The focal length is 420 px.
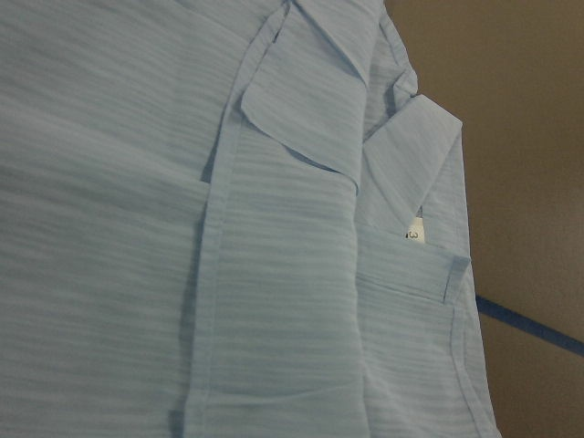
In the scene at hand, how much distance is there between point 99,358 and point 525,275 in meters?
0.269

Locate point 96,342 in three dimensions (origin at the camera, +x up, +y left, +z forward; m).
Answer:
(-0.046, 0.072, 0.154)

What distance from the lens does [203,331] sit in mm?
173

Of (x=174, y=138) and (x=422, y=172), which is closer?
(x=174, y=138)

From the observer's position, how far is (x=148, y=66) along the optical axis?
0.623ft

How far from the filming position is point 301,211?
8.20 inches

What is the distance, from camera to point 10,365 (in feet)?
0.459

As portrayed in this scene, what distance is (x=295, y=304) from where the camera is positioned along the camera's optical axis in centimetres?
19.2

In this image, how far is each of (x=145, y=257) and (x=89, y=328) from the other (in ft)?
0.107

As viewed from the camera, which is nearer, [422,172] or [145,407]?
[145,407]

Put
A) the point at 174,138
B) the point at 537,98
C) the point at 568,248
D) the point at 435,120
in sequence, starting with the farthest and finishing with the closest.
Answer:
the point at 537,98
the point at 568,248
the point at 435,120
the point at 174,138

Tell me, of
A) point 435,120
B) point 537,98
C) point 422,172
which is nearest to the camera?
point 422,172

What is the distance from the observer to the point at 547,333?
0.286 metres

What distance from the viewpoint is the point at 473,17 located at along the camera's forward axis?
346 millimetres

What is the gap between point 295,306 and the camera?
0.631 feet

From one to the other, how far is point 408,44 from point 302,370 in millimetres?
230

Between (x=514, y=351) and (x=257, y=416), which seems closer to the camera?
(x=257, y=416)

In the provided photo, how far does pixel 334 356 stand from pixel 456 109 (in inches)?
8.02

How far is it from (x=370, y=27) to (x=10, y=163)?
0.225 metres

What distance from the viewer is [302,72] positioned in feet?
0.773

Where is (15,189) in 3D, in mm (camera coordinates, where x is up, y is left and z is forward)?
(10, 101, 152)

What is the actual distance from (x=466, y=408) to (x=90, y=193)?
0.218 m

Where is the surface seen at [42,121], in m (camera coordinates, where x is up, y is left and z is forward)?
(0.037, 0.097, 0.162)
